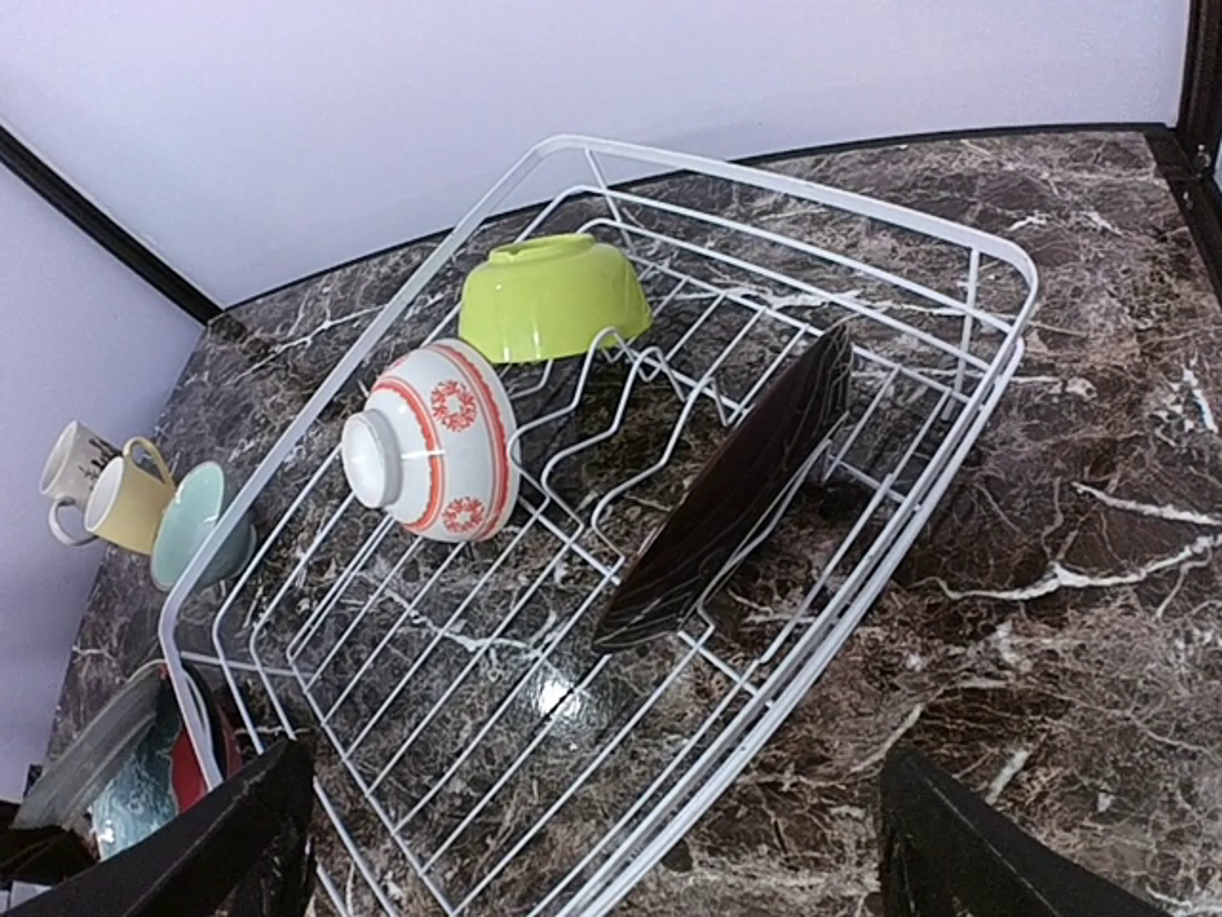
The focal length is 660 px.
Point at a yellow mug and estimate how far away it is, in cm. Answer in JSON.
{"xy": [128, 497], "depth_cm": 51.6}
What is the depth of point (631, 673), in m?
0.320
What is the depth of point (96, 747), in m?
0.318
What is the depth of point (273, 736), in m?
0.411
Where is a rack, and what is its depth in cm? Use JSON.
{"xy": [510, 772], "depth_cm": 32.1}
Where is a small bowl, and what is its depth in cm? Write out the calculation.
Position in the image: (545, 295)
Endpoints: (461, 320), (635, 276)
Apparent size = √((635 − 461)² + (320 − 276)²) = 179 px
Physical size ≈ 9.5 cm
Distance = focal length × physical size ÷ apparent size = 660 × 9.5 ÷ 179 = 35.0 cm
